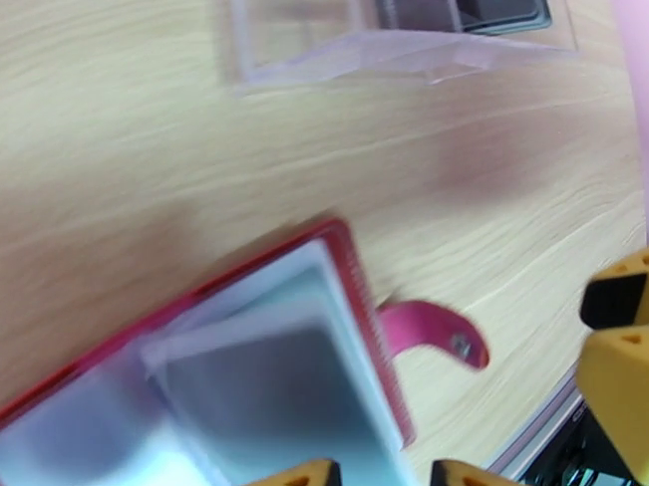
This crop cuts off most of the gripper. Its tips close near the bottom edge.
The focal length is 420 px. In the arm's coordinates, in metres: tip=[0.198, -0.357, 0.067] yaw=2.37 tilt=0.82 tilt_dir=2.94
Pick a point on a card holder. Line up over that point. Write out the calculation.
Card holder: pixel (262, 372)
Spot straight below the gripper: (277, 409)
Gap right in the image ≈ -0.004 m
Gap up in the image ≈ 0.013 m
Image right, in the arm's axes = (cos(yaw), sin(yaw)) = (cos(2.37), sin(2.37)) = (-0.717, 0.697)
Image up, in the arm's axes = (-sin(yaw), cos(yaw)) = (-0.697, -0.717)
Move = gap right × image right + gap up × image up = -0.004 × (-0.717, 0.697) + 0.013 × (-0.697, -0.717) = (-0.006, -0.012) m
Target = tip + move = (0.198, -0.357) + (-0.006, -0.012) = (0.192, -0.369) m
Distance to move = √((-0.006)² + (-0.012)²) = 0.013 m
Lined up already (within 0.02 m)? 0.013 < 0.02, so yes
